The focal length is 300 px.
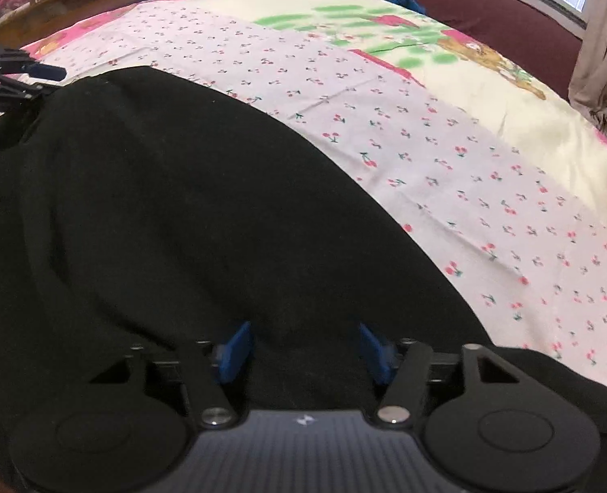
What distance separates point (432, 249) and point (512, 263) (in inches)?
3.15

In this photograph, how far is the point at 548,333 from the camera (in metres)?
0.167

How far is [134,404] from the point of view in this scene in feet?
0.174

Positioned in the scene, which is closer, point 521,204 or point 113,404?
point 113,404

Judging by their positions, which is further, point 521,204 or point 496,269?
point 521,204

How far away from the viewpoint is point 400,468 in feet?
0.132

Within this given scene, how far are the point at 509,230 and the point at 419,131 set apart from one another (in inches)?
5.16

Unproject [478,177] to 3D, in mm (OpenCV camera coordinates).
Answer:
(167, -67, 249)

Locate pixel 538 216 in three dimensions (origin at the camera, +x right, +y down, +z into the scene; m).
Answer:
(0.234, -0.031, 0.233)

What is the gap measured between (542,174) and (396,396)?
1.172 ft

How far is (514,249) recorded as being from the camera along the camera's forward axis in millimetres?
207

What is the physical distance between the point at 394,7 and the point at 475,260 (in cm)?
90.5

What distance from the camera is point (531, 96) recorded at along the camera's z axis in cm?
42.3

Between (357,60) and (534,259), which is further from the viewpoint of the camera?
(357,60)

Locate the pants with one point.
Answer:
(179,210)

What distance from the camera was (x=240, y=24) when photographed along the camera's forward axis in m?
0.406

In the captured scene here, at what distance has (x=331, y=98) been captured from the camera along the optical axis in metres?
0.276

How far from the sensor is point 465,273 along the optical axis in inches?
7.38

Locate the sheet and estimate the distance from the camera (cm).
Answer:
(449, 154), 26.0 cm
